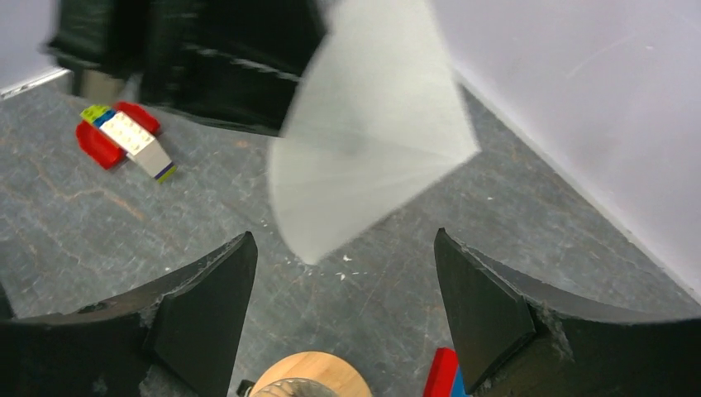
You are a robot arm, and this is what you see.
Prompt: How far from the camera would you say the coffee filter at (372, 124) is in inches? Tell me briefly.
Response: Roughly 6.0 inches.

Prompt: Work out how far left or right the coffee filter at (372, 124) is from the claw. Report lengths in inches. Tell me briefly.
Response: Looks like 0.5 inches to the right.

